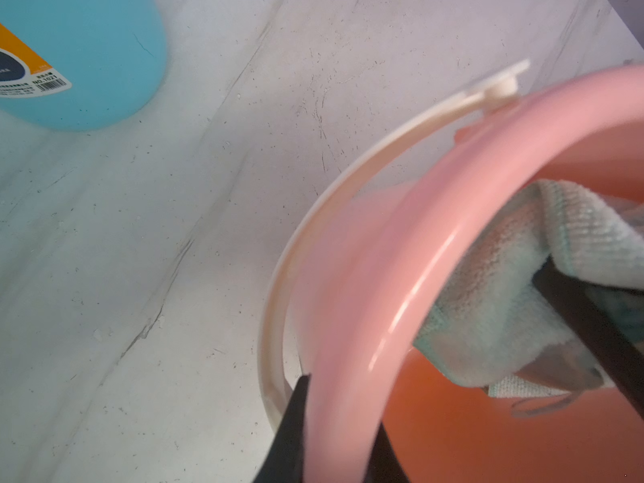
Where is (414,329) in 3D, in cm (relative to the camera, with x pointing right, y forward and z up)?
(2.1, 6.0, -1.8)

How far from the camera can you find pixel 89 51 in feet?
0.68

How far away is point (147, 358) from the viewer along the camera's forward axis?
263 millimetres

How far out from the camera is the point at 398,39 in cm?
33.6

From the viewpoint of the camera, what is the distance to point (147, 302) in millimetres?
269

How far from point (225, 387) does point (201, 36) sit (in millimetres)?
356

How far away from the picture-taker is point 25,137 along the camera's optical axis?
282mm

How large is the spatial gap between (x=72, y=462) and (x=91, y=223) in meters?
0.20

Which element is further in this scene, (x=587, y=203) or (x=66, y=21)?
(x=66, y=21)

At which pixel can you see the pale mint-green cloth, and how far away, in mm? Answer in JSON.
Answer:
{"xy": [498, 284], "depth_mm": 100}

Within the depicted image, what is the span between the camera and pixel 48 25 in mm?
175

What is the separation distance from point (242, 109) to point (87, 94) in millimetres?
130

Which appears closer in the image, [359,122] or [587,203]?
[587,203]

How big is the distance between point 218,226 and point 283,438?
0.25m

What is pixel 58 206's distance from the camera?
0.28 metres

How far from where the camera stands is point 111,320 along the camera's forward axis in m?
0.27

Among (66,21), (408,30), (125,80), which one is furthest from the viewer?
(408,30)

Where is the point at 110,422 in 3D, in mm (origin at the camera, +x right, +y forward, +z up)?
(-188, 253, -151)
